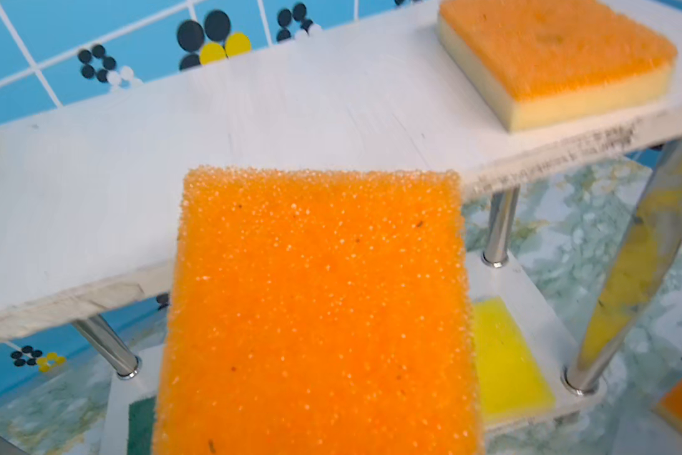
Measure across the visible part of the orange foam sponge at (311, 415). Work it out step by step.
Real size ≈ 6.6 cm
Opposite edges: (156, 415), (477, 415)
Apparent size = 477 - 156 = 321 px
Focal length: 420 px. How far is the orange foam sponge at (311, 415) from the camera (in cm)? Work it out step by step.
Depth = focal length × real size / apparent size = 420 × 6.6 / 321 = 8.6 cm
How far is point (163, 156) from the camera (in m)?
0.242
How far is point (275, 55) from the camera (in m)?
0.308
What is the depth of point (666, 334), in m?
0.472
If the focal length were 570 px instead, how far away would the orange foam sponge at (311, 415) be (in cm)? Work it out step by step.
Depth = focal length × real size / apparent size = 570 × 6.6 / 321 = 11.7 cm
